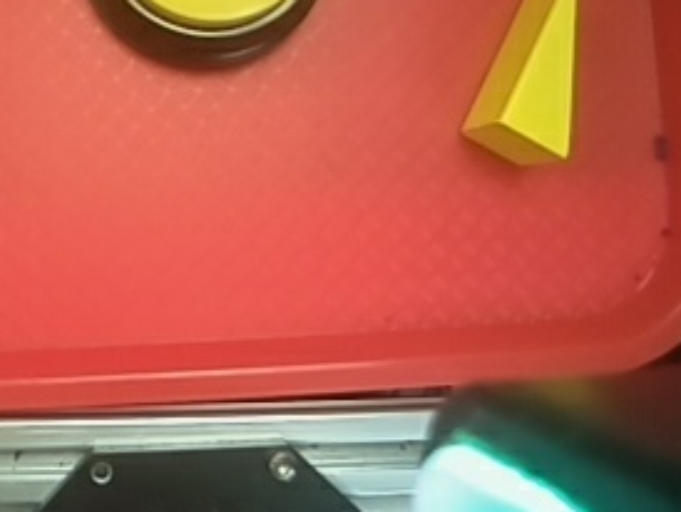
does the spot at column 33, row 232 sit further than 0.58 meters away from the lens
Write 1 for yes and 0 for no. Answer: 0
Estimate the distance between the camera and the block at pixel column 535, row 68. Answer: Somewhere near 0.290 meters.
Does the spot at column 480, row 43 lie farther from the camera than the spot at column 11, row 83? Write 1 for yes and 0 for no. Answer: 1
Estimate the real-world distance between the spot at column 147, row 200 and the block at pixel column 535, row 68. Answer: roughly 0.137 meters
